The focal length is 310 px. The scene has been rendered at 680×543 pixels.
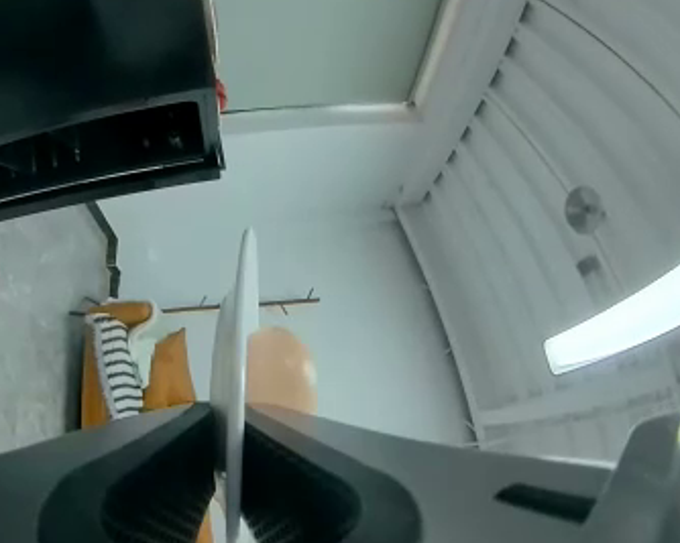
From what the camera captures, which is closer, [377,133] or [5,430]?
[5,430]

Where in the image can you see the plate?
(243, 320)

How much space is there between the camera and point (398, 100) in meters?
2.18

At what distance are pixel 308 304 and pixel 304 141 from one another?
117.5 cm

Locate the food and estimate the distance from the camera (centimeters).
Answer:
[281, 369], 12.4 centimeters

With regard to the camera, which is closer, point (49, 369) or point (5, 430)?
point (5, 430)

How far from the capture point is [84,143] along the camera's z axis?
0.54 m

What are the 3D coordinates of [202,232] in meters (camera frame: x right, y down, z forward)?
(-1.123, -0.327, 2.374)

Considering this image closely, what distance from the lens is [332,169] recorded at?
2.29 meters

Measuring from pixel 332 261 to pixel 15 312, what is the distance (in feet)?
7.24

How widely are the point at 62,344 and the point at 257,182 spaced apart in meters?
1.69

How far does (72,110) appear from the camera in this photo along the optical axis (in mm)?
301

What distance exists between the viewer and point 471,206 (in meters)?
2.38

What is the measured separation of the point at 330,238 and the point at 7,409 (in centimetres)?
247.9

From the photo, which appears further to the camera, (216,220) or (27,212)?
(216,220)

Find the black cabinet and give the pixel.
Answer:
(27, 86)

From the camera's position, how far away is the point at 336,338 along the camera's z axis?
2.31 m

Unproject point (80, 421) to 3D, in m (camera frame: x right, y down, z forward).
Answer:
(-1.388, 0.925, 1.234)

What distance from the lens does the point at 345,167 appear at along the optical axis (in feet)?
7.60

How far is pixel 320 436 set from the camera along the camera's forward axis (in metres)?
0.08
